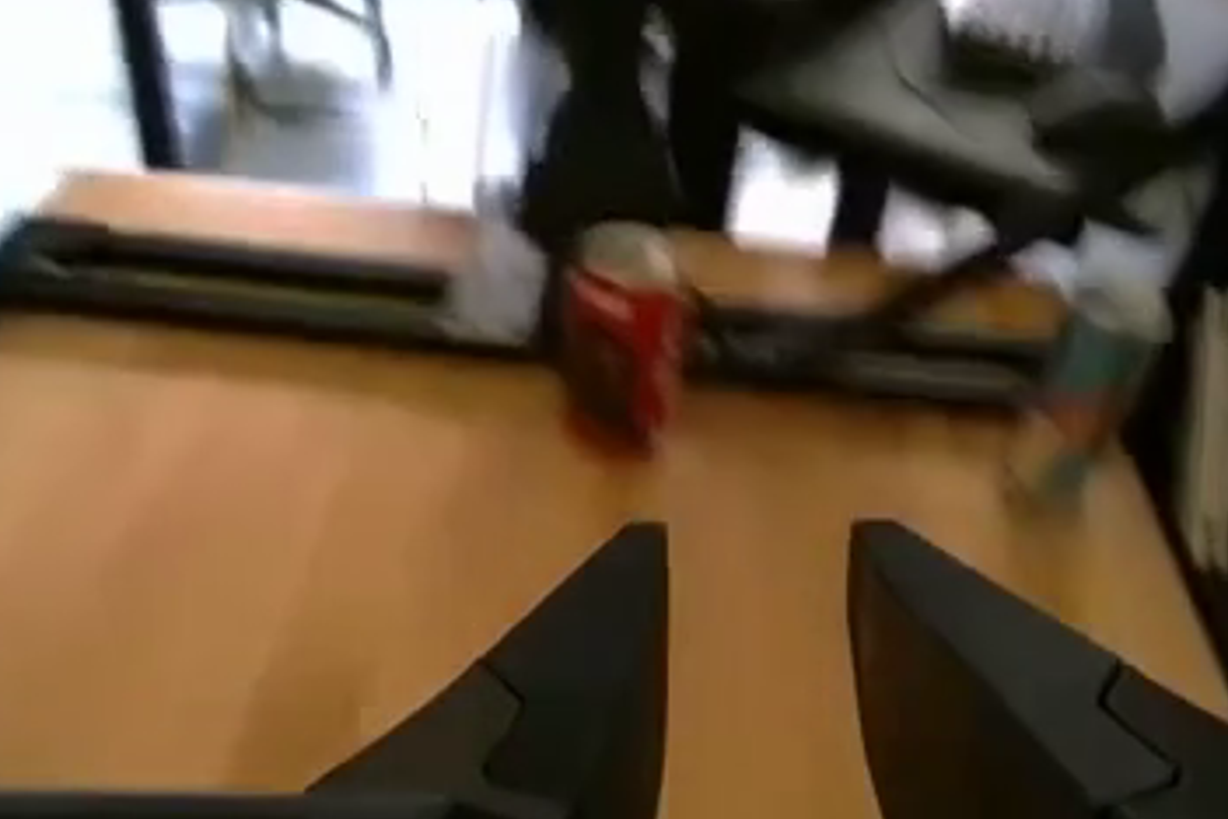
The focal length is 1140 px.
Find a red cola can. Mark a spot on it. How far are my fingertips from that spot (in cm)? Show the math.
Where the fingertips would meet: pixel (755, 567), depth ≈ 11.0 cm
Red cola can: pixel (620, 355), depth ≈ 60.0 cm
Ahead = object depth - fingertip depth = 60.0 - 11.0 = 49.0 cm
Right of the fingertips ≈ -2.6 cm
Down from the fingertips ≈ -2.6 cm
Total distance = sqrt(ahead^2 + right^2 + down^2) = sqrt(49.0^2 + (-2.6)^2 + (-2.6)^2) = 49.1 cm
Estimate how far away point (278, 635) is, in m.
0.533
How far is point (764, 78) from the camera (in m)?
0.924
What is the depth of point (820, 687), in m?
0.541
